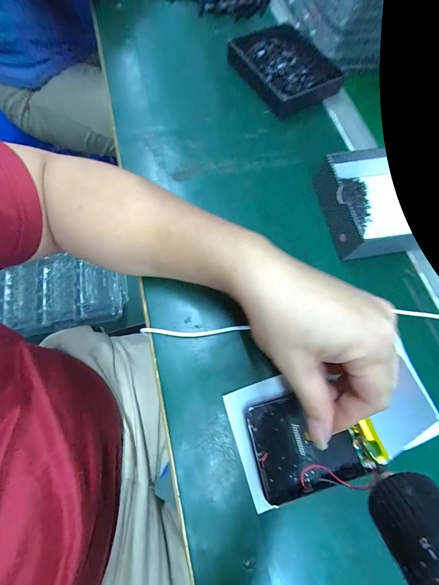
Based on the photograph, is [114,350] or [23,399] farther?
[114,350]

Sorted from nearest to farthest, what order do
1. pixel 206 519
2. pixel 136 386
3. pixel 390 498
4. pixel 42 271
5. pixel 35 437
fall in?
pixel 390 498
pixel 206 519
pixel 35 437
pixel 136 386
pixel 42 271

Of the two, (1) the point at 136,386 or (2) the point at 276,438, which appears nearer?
(2) the point at 276,438

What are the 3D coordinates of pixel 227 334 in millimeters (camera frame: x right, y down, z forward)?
(7, 41, 230)

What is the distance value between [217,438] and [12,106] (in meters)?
0.844

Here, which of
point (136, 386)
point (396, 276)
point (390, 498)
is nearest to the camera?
point (390, 498)

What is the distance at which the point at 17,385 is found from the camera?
0.718 ft

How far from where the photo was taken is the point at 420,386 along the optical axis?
0.220 meters

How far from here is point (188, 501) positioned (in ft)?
0.618

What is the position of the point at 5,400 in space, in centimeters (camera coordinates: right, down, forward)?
(-18.5, 9.3, 20.4)

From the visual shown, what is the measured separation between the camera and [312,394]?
0.510ft

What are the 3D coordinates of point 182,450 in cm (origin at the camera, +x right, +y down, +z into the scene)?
(-3.2, 13.6, 20.3)

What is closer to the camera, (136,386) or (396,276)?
(396,276)

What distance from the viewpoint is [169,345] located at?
22.5 cm

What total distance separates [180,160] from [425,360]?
1.135 feet

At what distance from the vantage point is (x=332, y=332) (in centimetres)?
13.2

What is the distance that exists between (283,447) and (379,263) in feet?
0.703

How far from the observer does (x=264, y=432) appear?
20.3 cm

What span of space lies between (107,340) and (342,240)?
0.382m

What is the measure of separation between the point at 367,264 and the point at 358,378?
17.3 centimetres

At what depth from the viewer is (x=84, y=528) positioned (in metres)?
0.217

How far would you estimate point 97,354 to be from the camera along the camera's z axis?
1.227 feet

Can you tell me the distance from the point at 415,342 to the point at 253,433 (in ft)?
0.598
